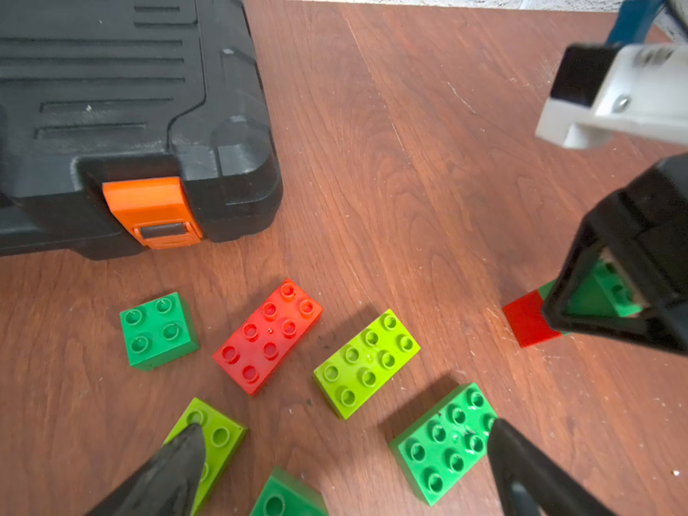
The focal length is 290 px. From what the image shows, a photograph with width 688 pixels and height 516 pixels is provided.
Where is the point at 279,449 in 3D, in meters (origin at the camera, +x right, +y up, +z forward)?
(-0.038, -0.106, 0.169)

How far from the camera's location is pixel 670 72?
5.02 inches

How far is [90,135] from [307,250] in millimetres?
136

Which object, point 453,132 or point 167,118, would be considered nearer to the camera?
point 167,118

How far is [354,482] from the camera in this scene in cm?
16.7

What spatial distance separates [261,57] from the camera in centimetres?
32.4

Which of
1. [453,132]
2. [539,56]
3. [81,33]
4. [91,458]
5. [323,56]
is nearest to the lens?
[91,458]

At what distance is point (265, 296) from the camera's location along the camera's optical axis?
208 mm

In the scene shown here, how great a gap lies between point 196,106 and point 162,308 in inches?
4.42

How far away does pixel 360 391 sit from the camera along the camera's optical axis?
17.0cm

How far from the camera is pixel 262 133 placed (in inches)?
6.89

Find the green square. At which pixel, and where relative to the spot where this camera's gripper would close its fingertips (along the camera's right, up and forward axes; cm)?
(158, 330), offset (-11.1, 1.3, 7.7)

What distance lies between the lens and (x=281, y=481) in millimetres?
133

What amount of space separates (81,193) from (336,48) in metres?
0.314

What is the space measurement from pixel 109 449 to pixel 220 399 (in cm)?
5.9

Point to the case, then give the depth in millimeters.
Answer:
(77, 112), 154 millimeters

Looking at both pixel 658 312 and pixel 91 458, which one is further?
pixel 91 458

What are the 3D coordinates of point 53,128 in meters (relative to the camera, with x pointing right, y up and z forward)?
(-0.145, 0.061, 0.149)

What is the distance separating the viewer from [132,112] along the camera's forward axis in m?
0.160
